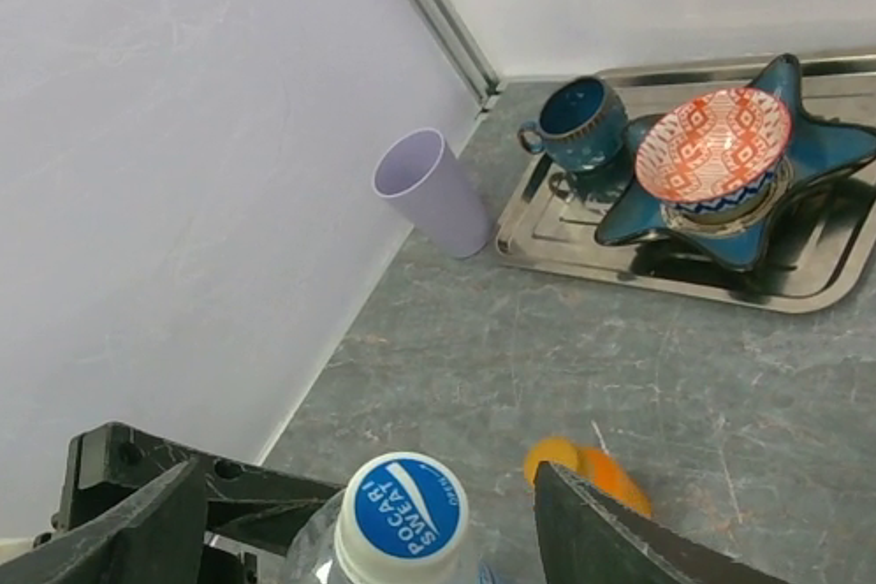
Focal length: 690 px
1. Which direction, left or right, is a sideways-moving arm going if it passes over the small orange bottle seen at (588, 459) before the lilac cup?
left
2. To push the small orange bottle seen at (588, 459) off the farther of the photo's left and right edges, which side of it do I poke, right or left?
right
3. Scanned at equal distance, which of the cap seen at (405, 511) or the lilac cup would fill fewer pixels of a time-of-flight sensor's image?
the cap
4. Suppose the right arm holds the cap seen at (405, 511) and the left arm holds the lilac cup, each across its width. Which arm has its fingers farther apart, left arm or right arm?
left arm
